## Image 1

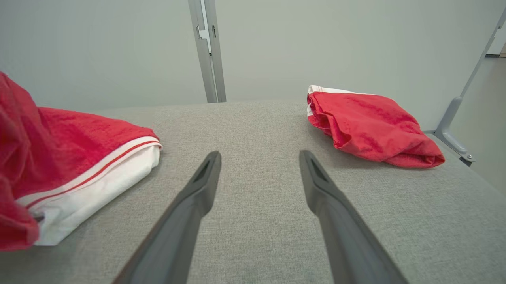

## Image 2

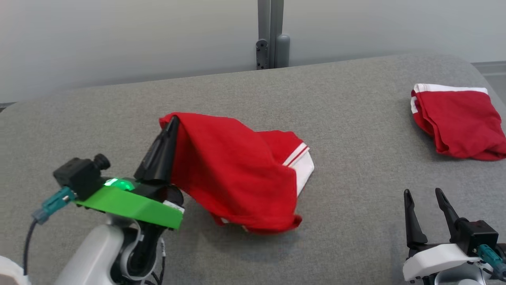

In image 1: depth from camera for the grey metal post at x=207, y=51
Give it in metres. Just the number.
0.66
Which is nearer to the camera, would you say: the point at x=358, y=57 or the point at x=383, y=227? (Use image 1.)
point at x=383, y=227
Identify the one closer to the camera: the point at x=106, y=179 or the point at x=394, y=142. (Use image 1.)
point at x=106, y=179
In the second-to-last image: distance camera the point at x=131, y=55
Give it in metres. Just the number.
0.64
